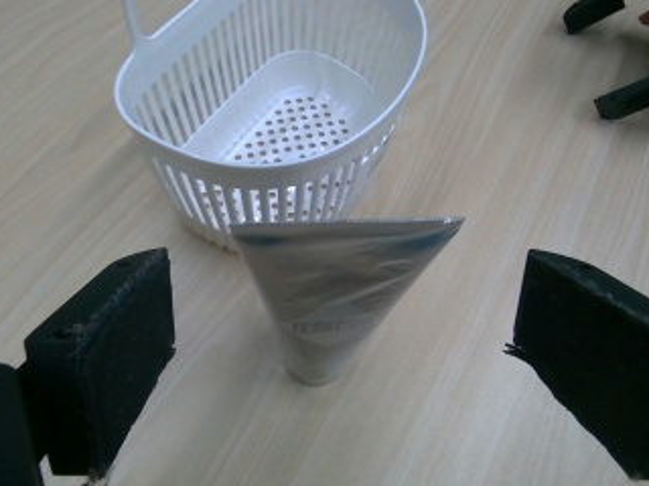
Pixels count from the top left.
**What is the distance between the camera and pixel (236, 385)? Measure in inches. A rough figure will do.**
9 inches.

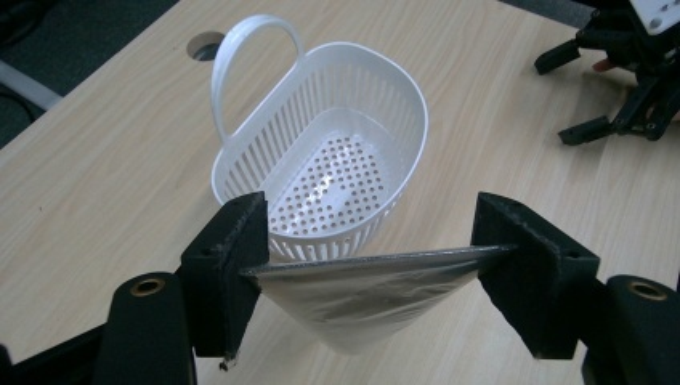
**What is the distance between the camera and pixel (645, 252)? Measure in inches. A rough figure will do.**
12 inches.

